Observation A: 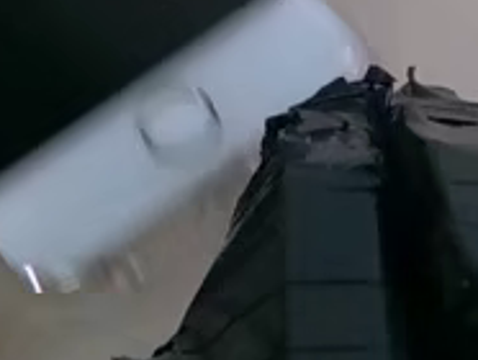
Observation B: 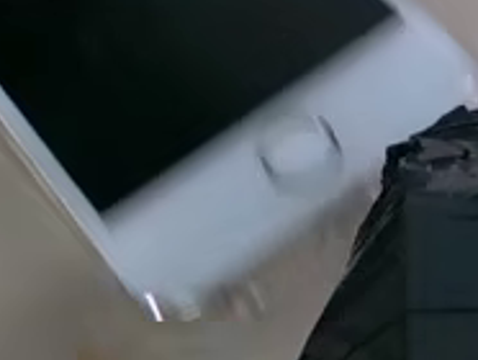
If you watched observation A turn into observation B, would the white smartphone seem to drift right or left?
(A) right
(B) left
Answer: (A) right
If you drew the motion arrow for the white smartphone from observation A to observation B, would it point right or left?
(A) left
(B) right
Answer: (B) right
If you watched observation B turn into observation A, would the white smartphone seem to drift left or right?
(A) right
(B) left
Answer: (B) left
